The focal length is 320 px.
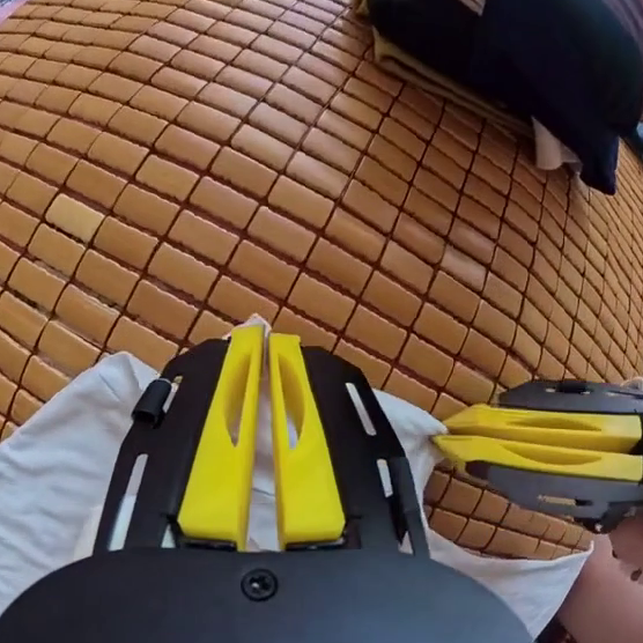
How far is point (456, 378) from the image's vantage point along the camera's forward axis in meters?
0.200

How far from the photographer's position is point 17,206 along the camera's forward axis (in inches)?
5.22

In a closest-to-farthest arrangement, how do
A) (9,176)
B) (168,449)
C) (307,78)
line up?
1. (168,449)
2. (9,176)
3. (307,78)

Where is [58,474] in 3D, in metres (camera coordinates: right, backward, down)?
(-0.143, -0.128, 0.086)

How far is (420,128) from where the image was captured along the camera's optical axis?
21.2 centimetres

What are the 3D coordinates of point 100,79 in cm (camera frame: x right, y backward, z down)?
(-14.4, -15.1, -17.0)

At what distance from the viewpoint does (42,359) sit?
13.4 cm

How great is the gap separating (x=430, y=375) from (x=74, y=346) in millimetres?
207

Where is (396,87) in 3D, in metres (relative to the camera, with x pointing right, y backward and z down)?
(0.063, -0.211, -0.178)

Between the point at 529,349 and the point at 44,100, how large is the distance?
1.294ft

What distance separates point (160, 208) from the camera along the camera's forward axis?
15.9 cm

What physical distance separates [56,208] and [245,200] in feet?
0.374

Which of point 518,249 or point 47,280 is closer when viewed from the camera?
point 47,280

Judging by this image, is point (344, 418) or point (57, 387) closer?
point (344, 418)

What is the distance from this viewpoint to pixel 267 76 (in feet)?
0.602

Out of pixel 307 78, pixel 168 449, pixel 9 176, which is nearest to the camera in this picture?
pixel 168 449

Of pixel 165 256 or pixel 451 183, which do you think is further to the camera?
pixel 451 183

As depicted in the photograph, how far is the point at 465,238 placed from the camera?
21.2 cm

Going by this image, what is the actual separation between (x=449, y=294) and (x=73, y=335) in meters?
0.225

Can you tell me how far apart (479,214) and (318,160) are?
0.122m

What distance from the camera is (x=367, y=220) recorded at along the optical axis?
0.630 ft

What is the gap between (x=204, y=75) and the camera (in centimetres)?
17.1

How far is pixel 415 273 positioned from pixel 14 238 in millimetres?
247
